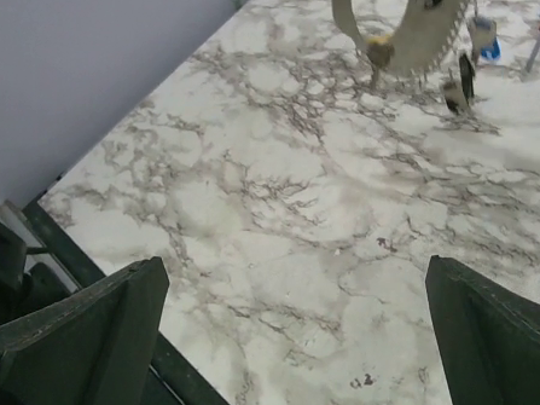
Of the spot at [493, 329] and the spot at [154, 102], the shallower in depth is the spot at [493, 329].
The segment joining the spot at [469, 401] and the spot at [439, 92] has a length of 0.50 m.
The spot at [227, 116] is at a depth of 0.69 m.
From where the picture was taken, the spot at [207, 144] is about 0.67 m away.
Seen from the camera, the spot at [439, 92] lies at a depth of 0.55 m.
